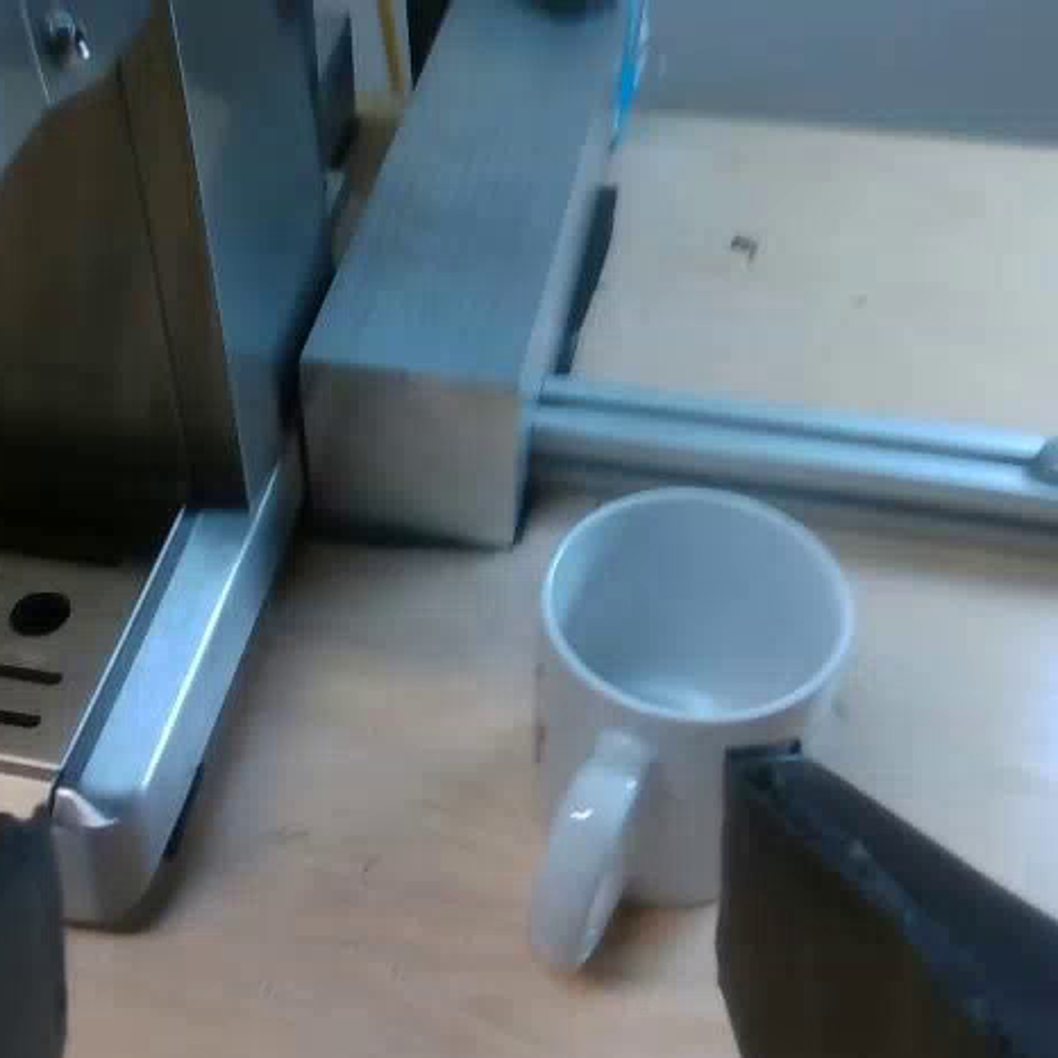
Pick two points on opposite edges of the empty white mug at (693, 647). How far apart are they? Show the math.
Physical size ≈ 12.1 cm
Opposite edges: (689, 902), (697, 489)
Apparent size = √((697 - 689)² + (902 - 489)²) = 413 px
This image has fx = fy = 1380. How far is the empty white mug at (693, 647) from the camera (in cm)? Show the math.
Distance from the camera = focal length · physical size / apparent size = 1380 · 12.1 / 413 = 40.4 cm
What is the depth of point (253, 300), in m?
0.441
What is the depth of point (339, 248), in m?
0.540
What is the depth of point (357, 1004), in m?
0.403
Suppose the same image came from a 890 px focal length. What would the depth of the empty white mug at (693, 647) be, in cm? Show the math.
Distance from the camera = focal length · physical size / apparent size = 890 · 12.1 / 413 = 26.1 cm
